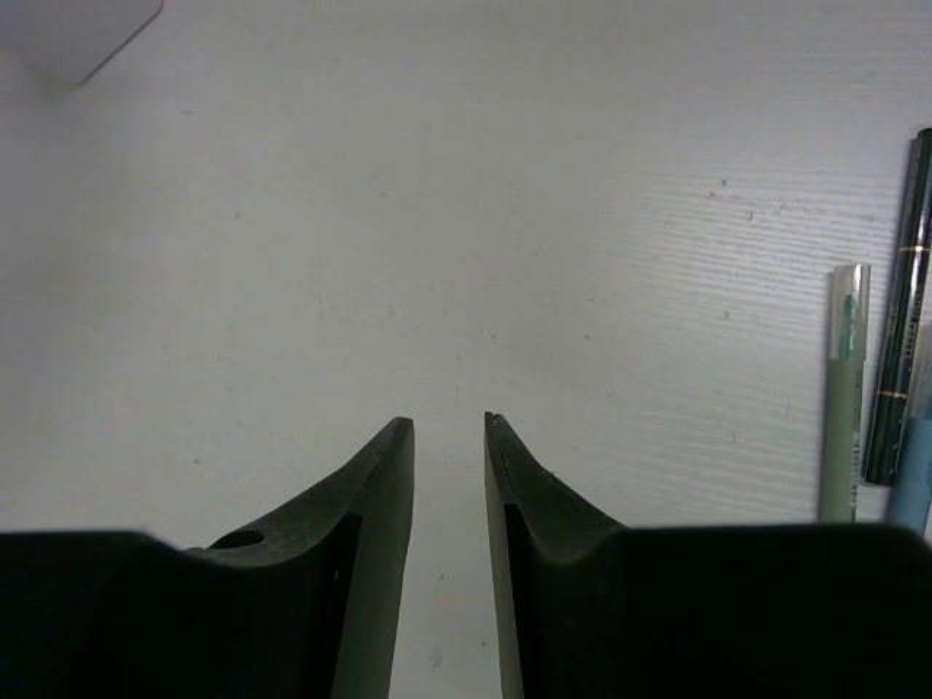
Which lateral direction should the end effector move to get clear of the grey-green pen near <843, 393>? left
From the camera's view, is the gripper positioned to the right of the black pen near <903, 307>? no
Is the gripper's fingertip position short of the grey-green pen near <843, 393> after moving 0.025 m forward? yes
